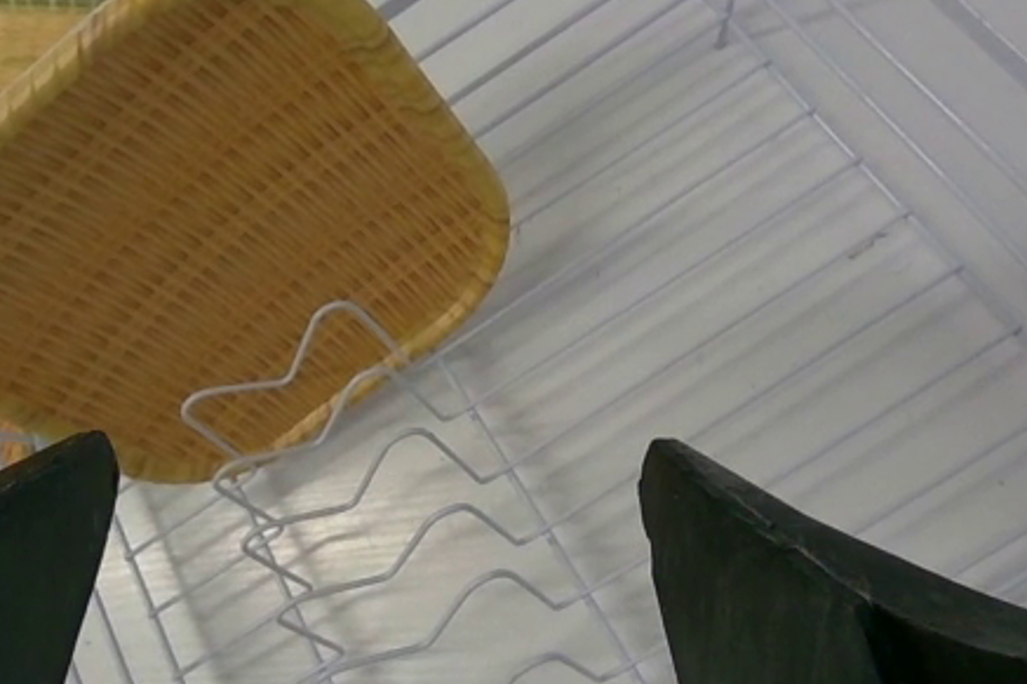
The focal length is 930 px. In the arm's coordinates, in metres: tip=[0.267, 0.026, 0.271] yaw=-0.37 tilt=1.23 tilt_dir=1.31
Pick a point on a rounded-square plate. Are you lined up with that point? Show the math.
Rounded-square plate: pixel (177, 208)
Going straight down, the gripper lands at: (586, 584)
Gap right in the image ≈ -0.107 m
Gap up in the image ≈ 0.112 m
Image right, in the arm's axes = (cos(yaw), sin(yaw)) = (cos(-0.37), sin(-0.37)) = (0.932, -0.362)
Image up, in the arm's axes = (-sin(yaw), cos(yaw)) = (0.362, 0.932)
Move = gap right · image right + gap up · image up = -0.107 · (0.932, -0.362) + 0.112 · (0.362, 0.932) = (-0.059, 0.143) m
New position = tip + move = (0.267, 0.026) + (-0.059, 0.143) = (0.208, 0.169) m
Distance to move = √((-0.059)² + 0.143²) = 0.155 m
Lined up (within 0.02 m)? 0.155 ≥ 0.02, so no
